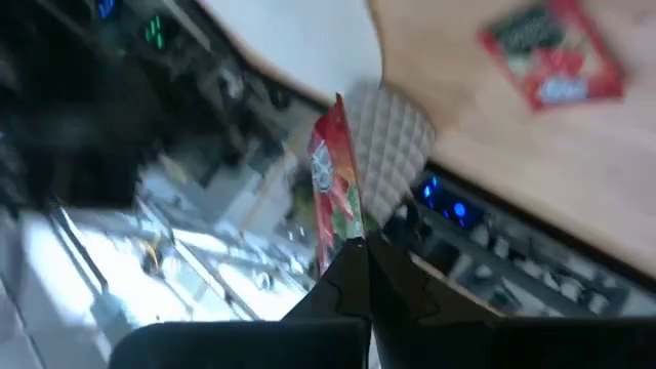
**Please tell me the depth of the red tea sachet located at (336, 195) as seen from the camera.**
126mm

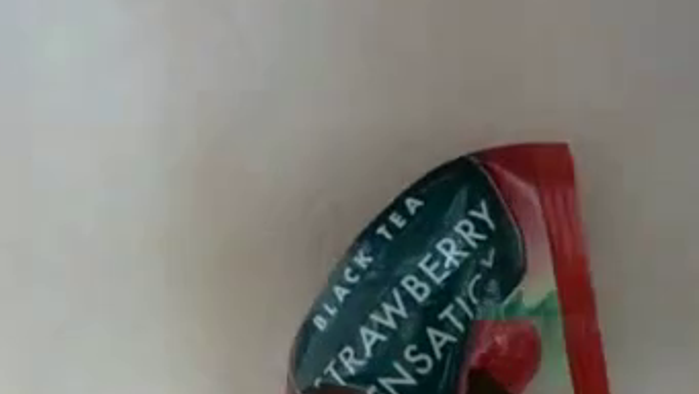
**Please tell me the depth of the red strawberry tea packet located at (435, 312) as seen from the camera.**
87mm

